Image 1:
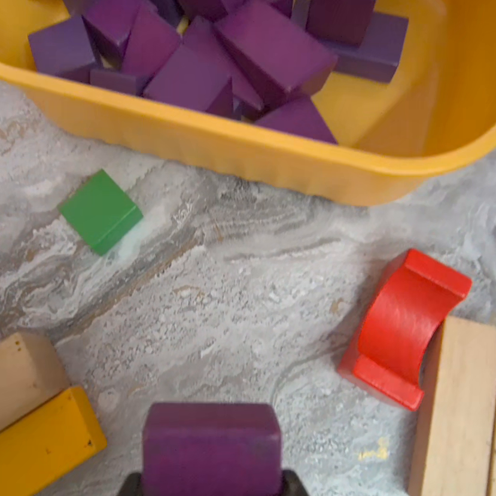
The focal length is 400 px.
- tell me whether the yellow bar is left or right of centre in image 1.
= left
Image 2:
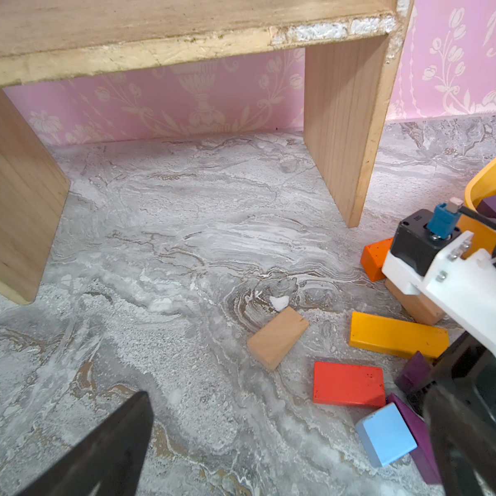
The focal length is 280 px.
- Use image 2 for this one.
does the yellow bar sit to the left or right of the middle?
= right
